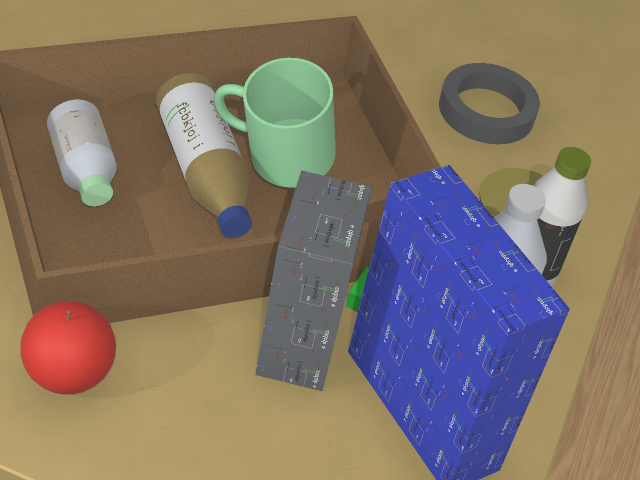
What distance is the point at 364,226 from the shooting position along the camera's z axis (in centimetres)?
120.7

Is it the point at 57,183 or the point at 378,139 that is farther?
the point at 378,139

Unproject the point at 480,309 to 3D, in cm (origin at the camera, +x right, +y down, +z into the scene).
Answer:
(11.9, 5.1, 98.0)

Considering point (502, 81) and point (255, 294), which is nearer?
point (255, 294)

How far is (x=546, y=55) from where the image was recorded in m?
1.548

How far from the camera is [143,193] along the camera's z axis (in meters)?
1.296

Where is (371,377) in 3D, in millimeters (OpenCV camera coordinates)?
(46, 122, 1172)

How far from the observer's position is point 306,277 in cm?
106.5

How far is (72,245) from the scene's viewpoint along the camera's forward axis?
123.6 centimetres

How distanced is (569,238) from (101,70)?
19.73 inches

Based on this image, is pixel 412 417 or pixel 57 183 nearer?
pixel 412 417

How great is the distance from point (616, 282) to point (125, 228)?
129.4cm

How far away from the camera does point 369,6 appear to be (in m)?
1.564

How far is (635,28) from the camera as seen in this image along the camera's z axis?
161.1cm

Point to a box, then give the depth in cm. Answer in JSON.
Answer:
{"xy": [453, 325], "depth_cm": 102.1}

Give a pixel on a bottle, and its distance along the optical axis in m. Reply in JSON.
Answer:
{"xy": [206, 151], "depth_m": 1.266}

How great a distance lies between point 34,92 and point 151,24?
194 millimetres

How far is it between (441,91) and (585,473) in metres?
0.837

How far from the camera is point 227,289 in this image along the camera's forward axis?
120.4 centimetres
